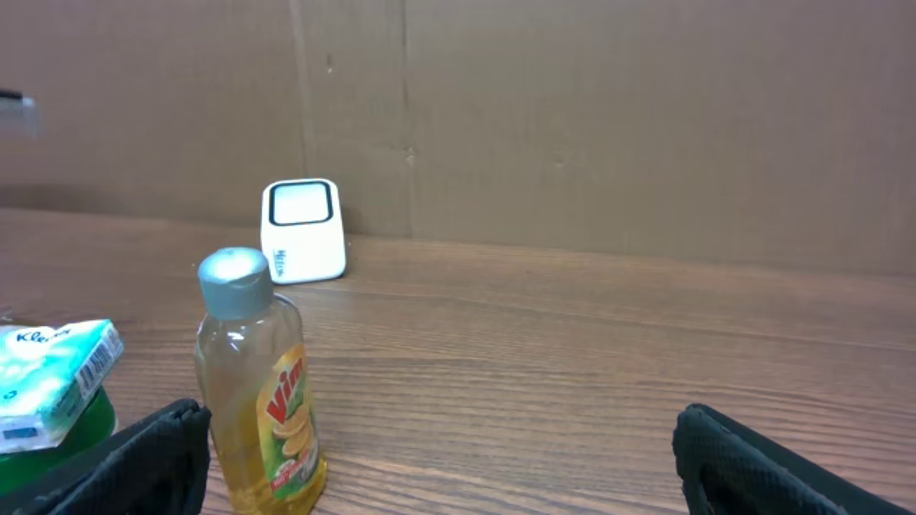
Does dragging the teal packet seen at column 59, row 359 rightward take it away from the middle of the image?
=> No.
If this photo were flipped vertically, which side of the teal packet seen at column 59, row 359 would the yellow bottle seen at column 252, row 378 appear on, left or right?
=> Right.
